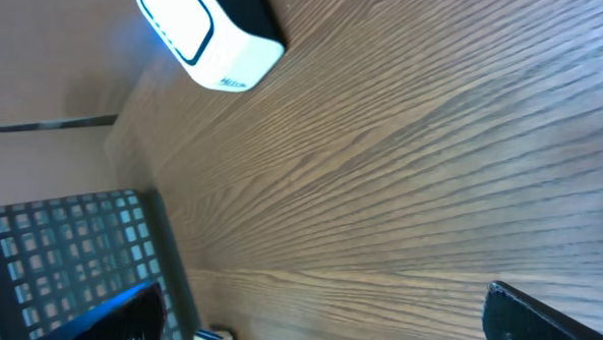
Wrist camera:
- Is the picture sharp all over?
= No, it's somewhat soft and blurry.
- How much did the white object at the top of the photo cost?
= The photo doesn't show its price, so I can't tell.
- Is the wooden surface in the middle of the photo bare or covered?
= The middle of the wooden surface is bare.
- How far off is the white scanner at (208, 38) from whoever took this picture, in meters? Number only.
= 0.285
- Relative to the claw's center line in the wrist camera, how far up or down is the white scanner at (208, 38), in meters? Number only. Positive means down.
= -0.063
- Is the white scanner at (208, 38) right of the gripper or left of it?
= left
